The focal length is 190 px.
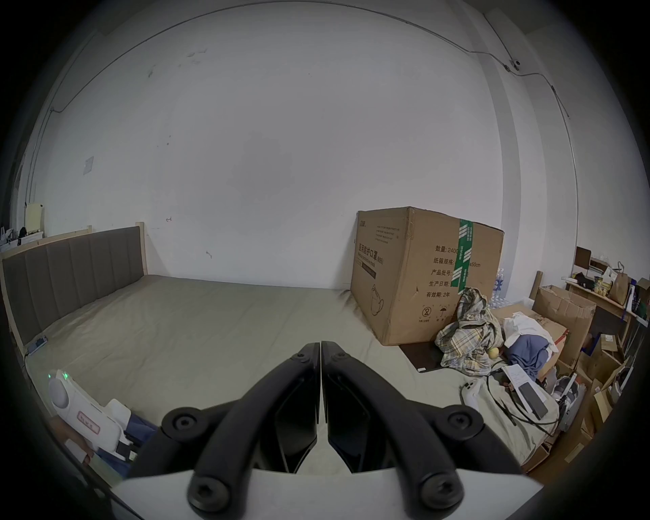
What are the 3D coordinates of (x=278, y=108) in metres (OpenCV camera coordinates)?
(-0.291, -0.951, 0.933)

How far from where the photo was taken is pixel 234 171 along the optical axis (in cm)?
100.2

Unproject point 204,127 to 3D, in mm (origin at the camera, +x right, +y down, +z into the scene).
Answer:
(-788, -877, 899)

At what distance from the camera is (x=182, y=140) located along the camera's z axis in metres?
0.90

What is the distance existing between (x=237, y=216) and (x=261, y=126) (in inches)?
22.96

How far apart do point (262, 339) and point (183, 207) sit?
102.0 cm

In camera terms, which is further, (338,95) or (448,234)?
(338,95)

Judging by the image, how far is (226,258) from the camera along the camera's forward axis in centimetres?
111.2

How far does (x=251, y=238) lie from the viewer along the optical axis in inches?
43.45

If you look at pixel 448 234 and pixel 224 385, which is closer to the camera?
pixel 224 385

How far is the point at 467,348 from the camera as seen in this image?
0.47 meters

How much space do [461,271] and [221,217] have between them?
1.27m

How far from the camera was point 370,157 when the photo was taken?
106.0 centimetres

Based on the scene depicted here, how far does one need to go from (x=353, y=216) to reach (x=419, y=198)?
1.587 ft

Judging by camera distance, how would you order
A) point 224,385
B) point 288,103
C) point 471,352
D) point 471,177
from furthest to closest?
point 471,177 > point 288,103 > point 471,352 > point 224,385

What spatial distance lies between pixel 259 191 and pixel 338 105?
2.444 ft

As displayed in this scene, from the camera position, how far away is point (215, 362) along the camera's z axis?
18.12 inches

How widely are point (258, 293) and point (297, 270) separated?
282 mm

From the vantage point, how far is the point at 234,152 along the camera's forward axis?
0.97 meters

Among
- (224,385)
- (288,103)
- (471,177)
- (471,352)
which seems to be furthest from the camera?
(471,177)

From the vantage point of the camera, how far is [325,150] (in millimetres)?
1029

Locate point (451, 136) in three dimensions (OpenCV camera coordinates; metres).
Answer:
(0.959, -0.942, 1.053)

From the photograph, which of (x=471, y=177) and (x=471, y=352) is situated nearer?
(x=471, y=352)
